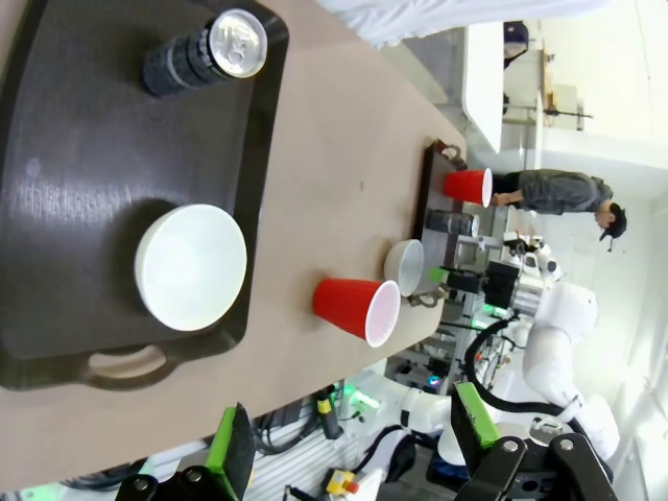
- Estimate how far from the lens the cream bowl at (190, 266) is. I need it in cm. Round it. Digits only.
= 33
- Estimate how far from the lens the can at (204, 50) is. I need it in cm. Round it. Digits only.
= 24
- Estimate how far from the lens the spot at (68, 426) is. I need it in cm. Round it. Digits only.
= 30
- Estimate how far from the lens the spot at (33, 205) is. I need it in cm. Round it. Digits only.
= 24
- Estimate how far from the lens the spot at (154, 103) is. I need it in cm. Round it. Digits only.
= 32
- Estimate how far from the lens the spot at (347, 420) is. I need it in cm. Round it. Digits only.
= 148
